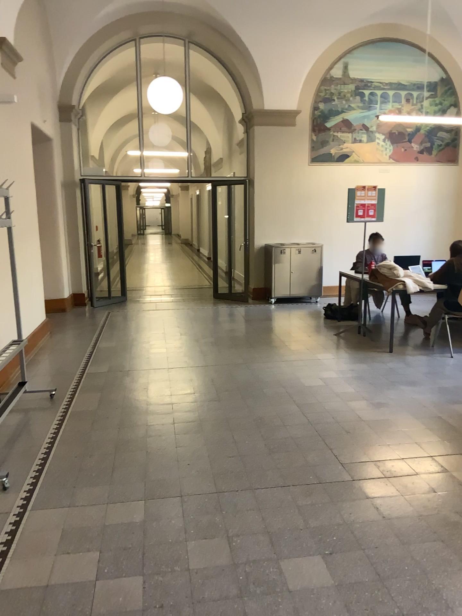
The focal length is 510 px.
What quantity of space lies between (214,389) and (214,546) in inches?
83.6

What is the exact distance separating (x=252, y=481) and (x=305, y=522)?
1.56 ft

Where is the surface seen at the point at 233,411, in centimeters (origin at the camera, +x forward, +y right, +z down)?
(400, 3, 86)

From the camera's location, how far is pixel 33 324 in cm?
455

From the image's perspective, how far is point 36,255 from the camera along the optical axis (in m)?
4.36

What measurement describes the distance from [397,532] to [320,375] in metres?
2.36

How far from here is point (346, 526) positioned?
251 cm

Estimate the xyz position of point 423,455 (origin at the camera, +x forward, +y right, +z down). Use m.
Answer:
(3.23, 1.23, 0.97)

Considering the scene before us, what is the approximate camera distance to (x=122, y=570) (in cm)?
223

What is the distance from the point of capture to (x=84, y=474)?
3039 millimetres

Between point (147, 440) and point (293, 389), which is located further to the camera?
point (293, 389)

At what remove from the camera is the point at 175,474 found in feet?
9.99

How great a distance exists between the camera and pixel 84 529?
251cm

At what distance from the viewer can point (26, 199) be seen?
4137 millimetres

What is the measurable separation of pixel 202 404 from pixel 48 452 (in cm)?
128

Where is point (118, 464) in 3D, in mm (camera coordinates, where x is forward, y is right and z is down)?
(3156, -693, 1009)

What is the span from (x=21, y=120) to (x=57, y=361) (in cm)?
221

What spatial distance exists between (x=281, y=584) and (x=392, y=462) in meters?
1.29

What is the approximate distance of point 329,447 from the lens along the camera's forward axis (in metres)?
3.36
